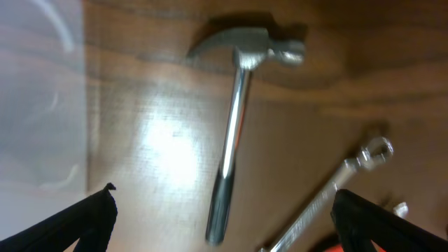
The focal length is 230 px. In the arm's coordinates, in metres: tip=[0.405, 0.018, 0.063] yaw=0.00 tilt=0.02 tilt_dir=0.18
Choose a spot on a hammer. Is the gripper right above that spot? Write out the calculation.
Hammer: at (232, 134)
Going straight down, the gripper lands at: (220, 130)
Error right in the picture ~ 0.008 m
Error up in the picture ~ -0.003 m
Picture right, in the arm's axes = (cos(yaw), sin(yaw)) = (cos(0.00), sin(0.00)) = (1.000, 0.000)
Picture up, in the arm's axes = (-sin(yaw), cos(yaw)) = (0.000, 1.000)
Move = error right * picture right + error up * picture up = 0.008 * (1.000, 0.000) + (-0.003) * (0.000, 1.000) = (0.008, -0.003) m
Goal = tip + move = (0.405, 0.018) + (0.008, -0.003) = (0.413, 0.015) m
Length of the move = sqrt(0.008**2 + (-0.003)**2) = 0.009 m
Lined up (within 0.02 m)? 0.009 < 0.02, so yes
